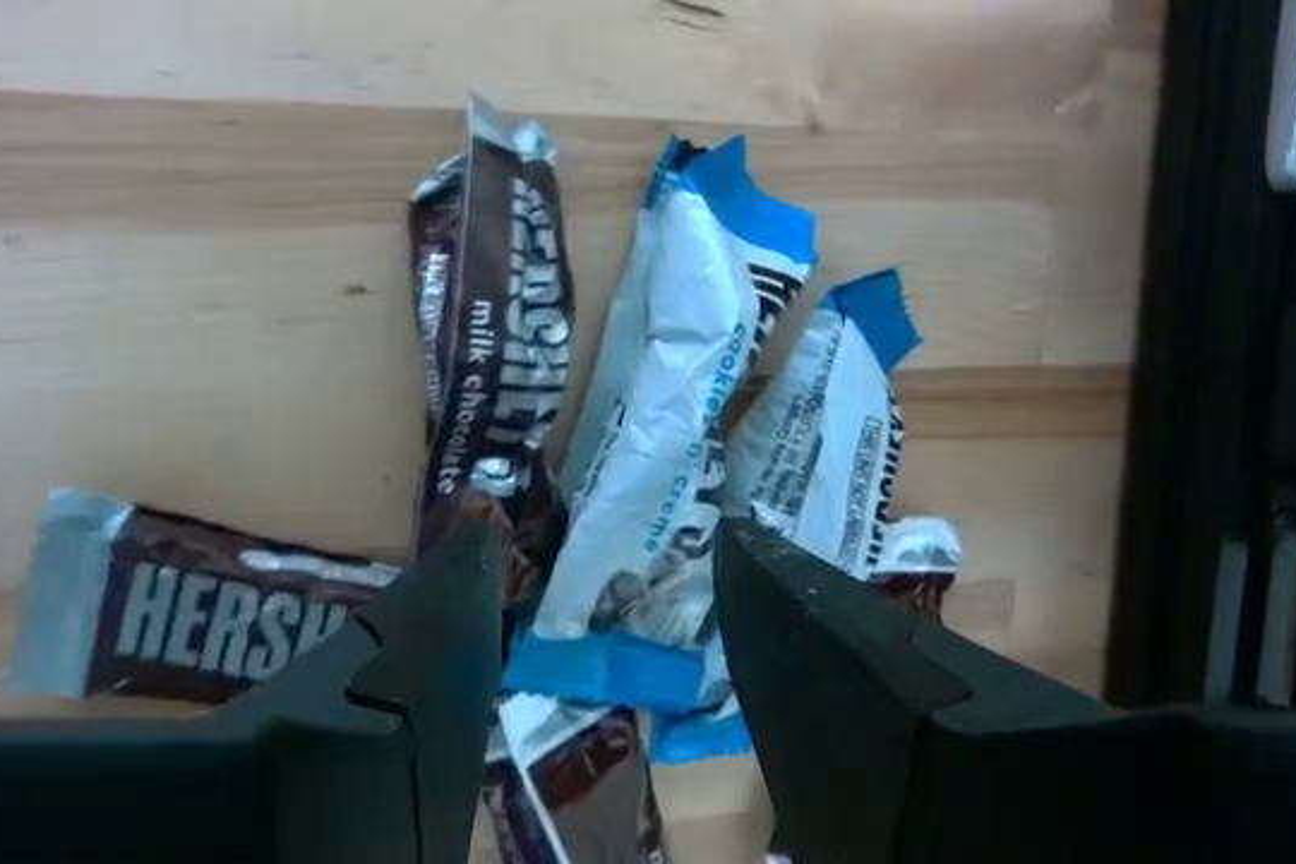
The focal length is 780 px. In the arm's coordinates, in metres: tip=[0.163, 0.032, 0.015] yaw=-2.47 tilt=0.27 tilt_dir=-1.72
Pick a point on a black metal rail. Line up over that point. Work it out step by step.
Black metal rail: at (1232, 361)
Going straight down, the gripper lands at: (611, 539)
Gap right in the picture ≈ 0.118 m
Gap up in the picture ≈ 0.025 m
Picture right, in the arm's axes = (cos(yaw), sin(yaw)) = (cos(-2.47), sin(-2.47)) = (-0.783, -0.622)
Picture up, in the arm's axes = (-sin(yaw), cos(yaw)) = (0.622, -0.783)
Move = gap right × picture right + gap up × picture up = 0.118 × (-0.783, -0.622) + 0.025 × (0.622, -0.783) = (-0.077, -0.093) m
Target = tip + move = (0.163, 0.032) + (-0.077, -0.093) = (0.086, -0.061) m
Distance to move = √((-0.077)² + (-0.093)²) = 0.121 m
Lined up before moving (within 0.02 m)? 0.121 ≥ 0.02, so no
